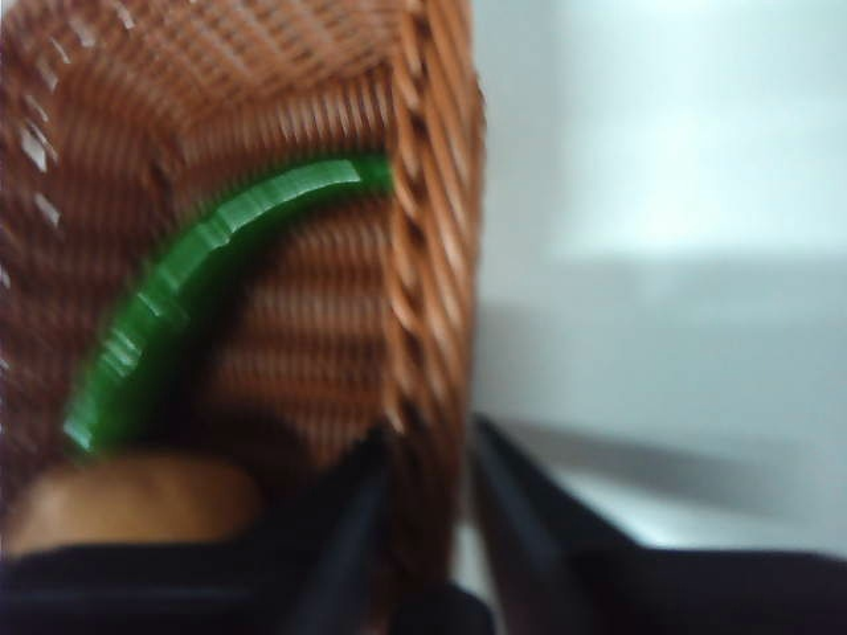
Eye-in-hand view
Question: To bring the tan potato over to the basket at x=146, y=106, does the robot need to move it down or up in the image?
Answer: Up.

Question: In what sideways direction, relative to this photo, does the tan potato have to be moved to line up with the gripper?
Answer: Right.

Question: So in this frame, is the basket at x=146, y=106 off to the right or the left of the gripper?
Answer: Left.

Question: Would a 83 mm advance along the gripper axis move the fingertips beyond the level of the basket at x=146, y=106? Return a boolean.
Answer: False

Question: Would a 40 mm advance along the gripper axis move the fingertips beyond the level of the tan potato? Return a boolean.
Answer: True

